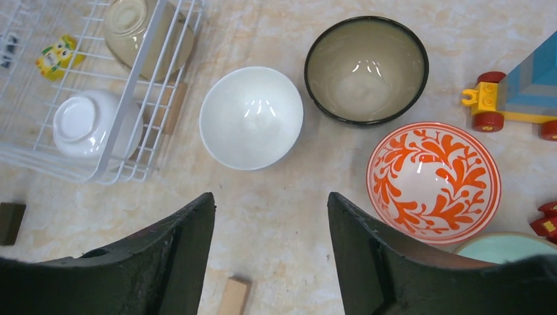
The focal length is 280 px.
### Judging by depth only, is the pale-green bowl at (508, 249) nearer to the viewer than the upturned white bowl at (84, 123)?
Yes.

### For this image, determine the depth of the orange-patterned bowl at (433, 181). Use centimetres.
Roughly 30.1 cm.

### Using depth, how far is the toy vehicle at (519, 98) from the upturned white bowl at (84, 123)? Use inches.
Roughly 18.2 in.

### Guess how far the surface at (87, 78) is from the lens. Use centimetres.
Roughly 45.2 cm.

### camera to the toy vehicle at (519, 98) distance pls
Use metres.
Roughly 0.264 m.

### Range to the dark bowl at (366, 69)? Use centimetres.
Roughly 33.4 cm.

